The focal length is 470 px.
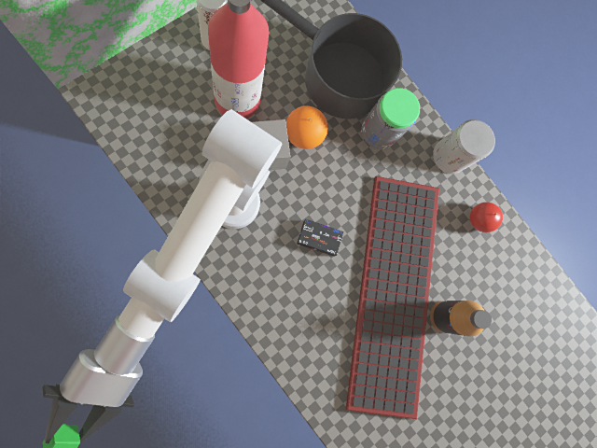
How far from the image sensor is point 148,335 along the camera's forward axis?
64.3 centimetres

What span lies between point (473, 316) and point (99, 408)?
1.943 ft

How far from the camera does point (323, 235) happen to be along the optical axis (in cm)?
85.6

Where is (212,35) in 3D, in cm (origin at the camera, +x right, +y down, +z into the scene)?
(-12.2, -26.6, 66.1)

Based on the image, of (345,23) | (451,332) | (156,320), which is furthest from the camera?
(345,23)

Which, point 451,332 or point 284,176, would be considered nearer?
point 451,332

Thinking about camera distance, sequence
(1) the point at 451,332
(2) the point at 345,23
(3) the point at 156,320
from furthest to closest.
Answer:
(2) the point at 345,23, (1) the point at 451,332, (3) the point at 156,320

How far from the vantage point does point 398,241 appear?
2.894ft

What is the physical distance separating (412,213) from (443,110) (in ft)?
4.185

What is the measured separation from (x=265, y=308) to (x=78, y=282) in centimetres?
112.7

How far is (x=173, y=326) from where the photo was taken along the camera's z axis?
1.714 m

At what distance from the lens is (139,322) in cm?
62.7

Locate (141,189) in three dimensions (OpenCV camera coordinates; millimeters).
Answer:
(-286, -62, 849)

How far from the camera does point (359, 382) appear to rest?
0.829 metres

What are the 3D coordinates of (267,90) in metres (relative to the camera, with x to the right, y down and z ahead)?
(-0.061, -0.262, 0.914)

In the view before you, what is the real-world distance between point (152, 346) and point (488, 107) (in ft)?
5.575

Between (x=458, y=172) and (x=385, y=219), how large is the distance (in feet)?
0.604

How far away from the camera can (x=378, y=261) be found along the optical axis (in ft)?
2.855

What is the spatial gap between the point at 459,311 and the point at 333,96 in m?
0.436

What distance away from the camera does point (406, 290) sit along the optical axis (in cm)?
87.2

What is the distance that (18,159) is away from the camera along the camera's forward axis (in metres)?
1.735
